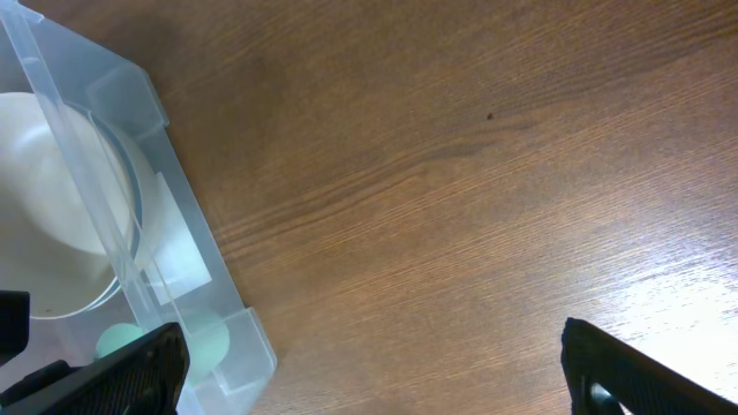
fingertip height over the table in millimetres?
248 millimetres.
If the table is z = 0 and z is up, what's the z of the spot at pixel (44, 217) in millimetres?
29 millimetres.
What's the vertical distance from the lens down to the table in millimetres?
338 millimetres.
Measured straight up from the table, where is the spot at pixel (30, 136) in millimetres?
54 millimetres.
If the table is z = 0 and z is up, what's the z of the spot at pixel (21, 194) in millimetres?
38 millimetres.
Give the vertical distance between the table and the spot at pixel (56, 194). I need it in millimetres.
30 millimetres.
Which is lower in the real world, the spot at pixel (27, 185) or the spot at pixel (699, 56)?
The spot at pixel (699, 56).
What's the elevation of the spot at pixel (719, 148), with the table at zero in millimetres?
0 millimetres.
